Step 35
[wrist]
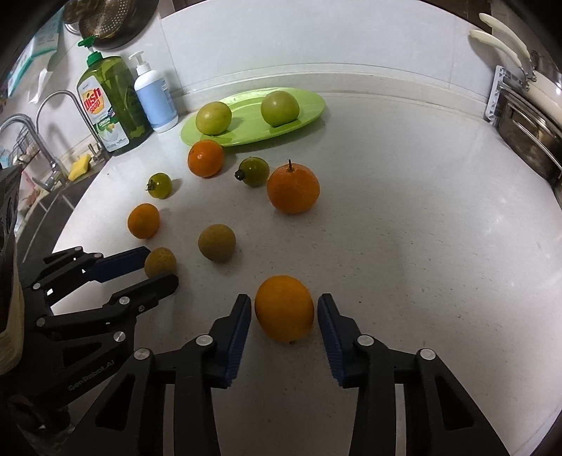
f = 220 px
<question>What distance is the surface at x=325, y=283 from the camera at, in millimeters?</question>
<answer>140mm</answer>
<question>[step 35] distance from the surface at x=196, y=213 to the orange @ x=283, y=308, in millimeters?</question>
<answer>136mm</answer>
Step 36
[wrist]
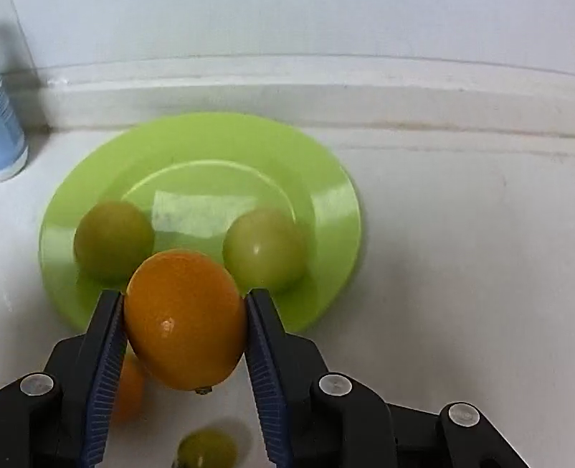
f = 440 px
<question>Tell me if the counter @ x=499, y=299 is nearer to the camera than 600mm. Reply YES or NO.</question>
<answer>YES</answer>
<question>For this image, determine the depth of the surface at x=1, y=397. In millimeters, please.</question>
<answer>65mm</answer>
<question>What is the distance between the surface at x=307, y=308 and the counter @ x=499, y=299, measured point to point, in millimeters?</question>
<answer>138mm</answer>
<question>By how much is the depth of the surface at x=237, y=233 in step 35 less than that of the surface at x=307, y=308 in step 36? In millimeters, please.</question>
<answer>77mm</answer>
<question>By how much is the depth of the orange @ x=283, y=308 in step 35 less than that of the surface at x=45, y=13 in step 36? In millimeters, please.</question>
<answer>197mm</answer>
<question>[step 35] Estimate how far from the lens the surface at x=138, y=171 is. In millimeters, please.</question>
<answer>270mm</answer>
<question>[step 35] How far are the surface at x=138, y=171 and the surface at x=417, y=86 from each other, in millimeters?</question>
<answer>544mm</answer>
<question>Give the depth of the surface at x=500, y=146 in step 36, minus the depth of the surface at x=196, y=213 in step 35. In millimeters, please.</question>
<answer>183mm</answer>
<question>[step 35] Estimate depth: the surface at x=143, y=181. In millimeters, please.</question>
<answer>248mm</answer>
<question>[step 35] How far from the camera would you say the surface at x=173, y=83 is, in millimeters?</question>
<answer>329mm</answer>
